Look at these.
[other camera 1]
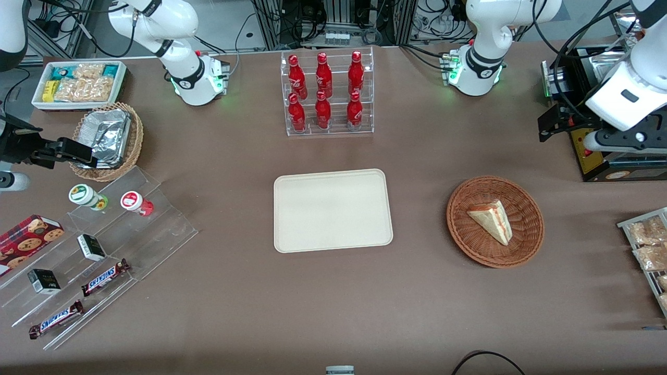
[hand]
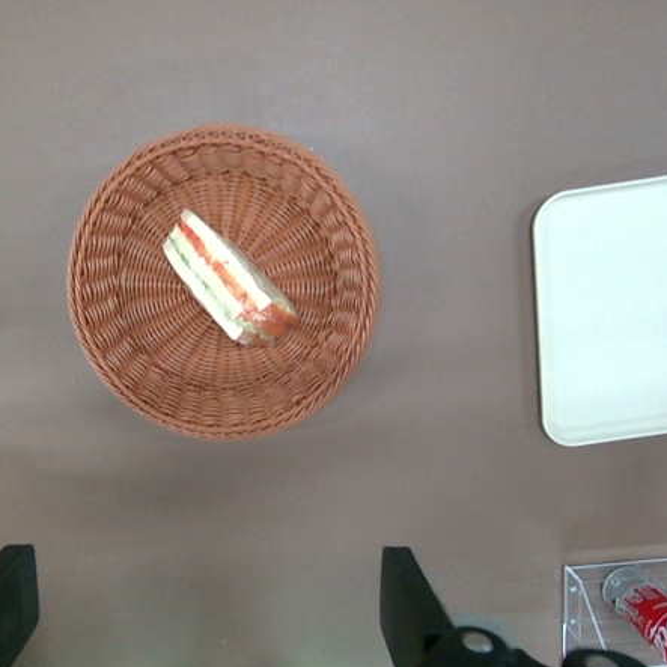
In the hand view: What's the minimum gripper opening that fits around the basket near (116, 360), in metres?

0.291 meters

